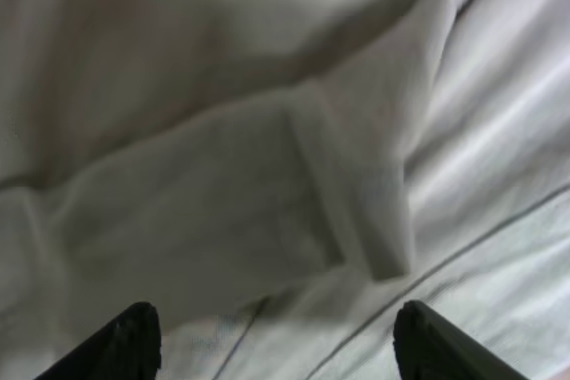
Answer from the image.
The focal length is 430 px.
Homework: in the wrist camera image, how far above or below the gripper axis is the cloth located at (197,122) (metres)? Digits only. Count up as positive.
+0.032

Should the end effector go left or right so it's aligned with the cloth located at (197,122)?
left

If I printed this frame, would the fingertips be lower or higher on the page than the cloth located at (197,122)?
lower

